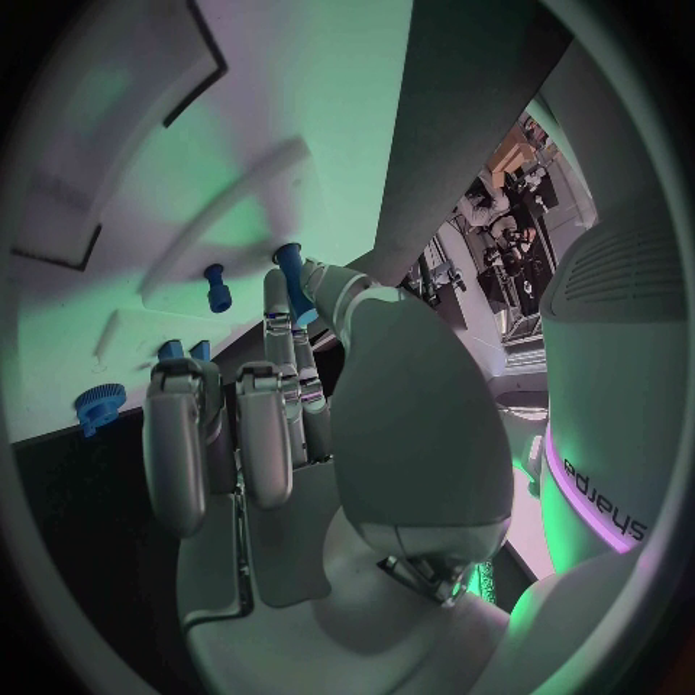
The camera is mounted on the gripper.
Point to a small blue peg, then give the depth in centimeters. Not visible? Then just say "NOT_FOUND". (288, 267), 12.2 cm
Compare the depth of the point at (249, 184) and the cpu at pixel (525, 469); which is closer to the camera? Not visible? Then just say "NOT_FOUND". NOT_FOUND
